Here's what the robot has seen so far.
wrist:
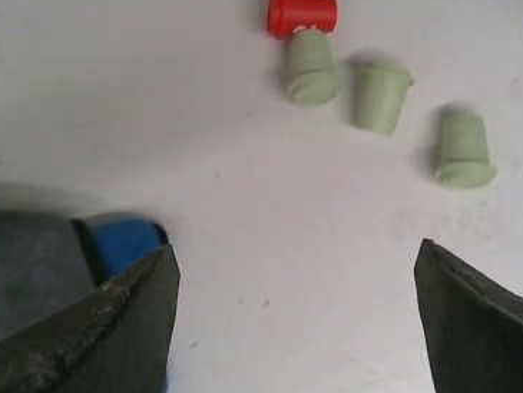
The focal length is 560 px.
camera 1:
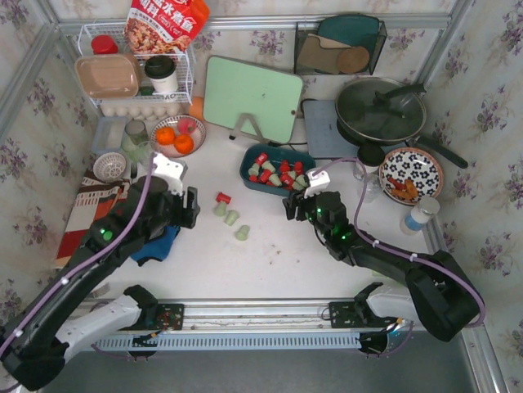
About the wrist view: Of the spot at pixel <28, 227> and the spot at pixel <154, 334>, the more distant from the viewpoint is the spot at pixel <28, 227>.
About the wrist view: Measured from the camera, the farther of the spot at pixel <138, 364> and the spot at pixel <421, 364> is the spot at pixel <421, 364>.
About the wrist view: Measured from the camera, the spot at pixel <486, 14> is 386 mm away.
